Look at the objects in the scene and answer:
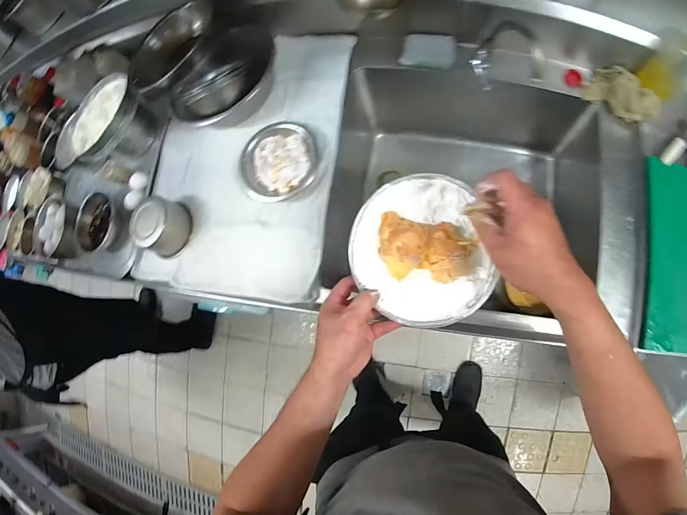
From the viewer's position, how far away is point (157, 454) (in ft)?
6.116

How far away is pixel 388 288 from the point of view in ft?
1.659

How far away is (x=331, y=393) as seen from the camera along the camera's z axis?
442mm

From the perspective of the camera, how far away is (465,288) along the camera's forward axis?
1.622 ft

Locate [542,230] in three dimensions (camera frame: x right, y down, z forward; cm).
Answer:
(19.1, -2.9, 32.8)

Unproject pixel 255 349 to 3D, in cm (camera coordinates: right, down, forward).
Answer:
(-41.5, 41.8, 168.5)

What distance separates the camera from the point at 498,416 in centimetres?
137.9

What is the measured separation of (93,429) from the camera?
205.9cm

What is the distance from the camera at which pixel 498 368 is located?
142.6 cm

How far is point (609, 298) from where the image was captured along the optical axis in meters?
0.554

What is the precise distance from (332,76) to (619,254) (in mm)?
669

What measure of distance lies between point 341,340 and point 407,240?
151 mm

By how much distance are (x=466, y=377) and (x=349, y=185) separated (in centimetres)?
90.7

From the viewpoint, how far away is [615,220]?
1.887ft

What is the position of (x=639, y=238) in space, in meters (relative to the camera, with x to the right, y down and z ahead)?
(0.562, -0.054, 0.561)

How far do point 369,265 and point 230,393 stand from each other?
1.472 metres
